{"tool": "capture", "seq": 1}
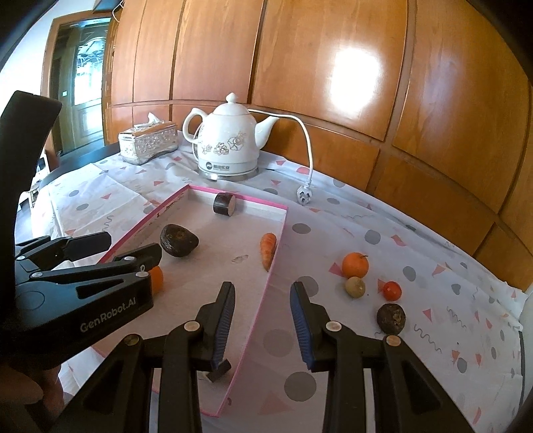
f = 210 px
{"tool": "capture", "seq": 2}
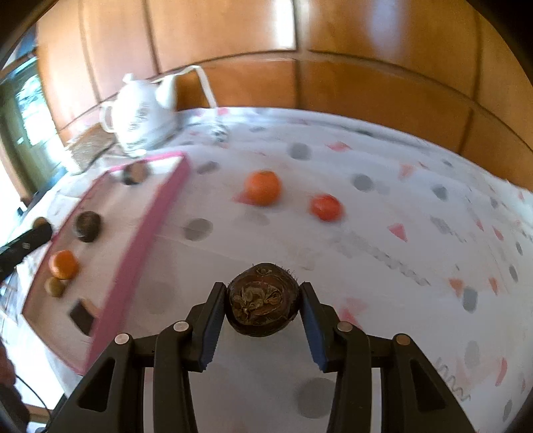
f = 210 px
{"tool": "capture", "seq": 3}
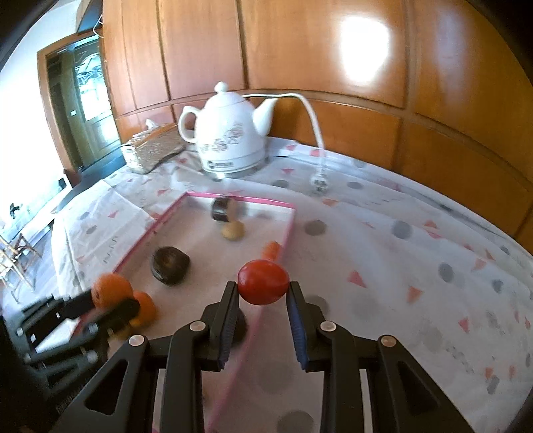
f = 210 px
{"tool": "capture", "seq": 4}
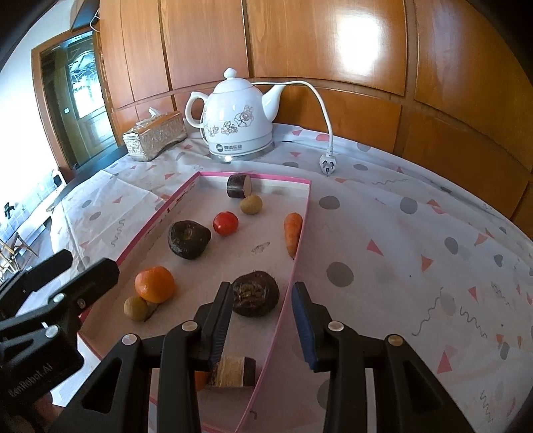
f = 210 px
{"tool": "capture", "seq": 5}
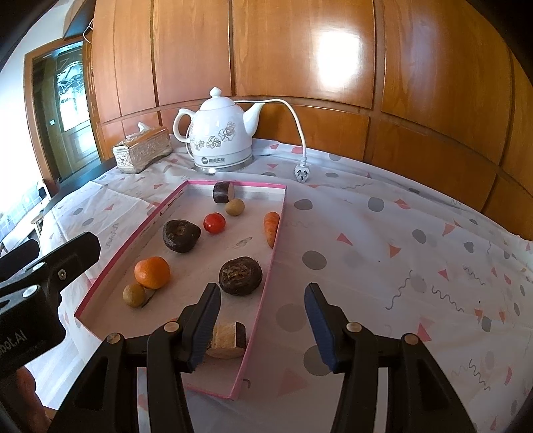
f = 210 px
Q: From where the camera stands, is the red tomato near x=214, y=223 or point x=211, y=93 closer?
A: the red tomato near x=214, y=223
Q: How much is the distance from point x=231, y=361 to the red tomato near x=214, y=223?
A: 6.8 in
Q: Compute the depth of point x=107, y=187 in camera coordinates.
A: 17.3 in
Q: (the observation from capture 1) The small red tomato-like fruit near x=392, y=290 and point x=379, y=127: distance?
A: 13.7 in
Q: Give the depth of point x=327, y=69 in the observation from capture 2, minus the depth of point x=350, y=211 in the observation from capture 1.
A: -4.8 in
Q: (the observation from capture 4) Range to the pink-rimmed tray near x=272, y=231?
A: 9.5 in
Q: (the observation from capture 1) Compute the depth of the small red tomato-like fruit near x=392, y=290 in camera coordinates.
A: 9.1 in
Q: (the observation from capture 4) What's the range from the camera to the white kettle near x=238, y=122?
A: 13.4 in
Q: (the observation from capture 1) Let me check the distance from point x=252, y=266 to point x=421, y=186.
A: 16.7 in
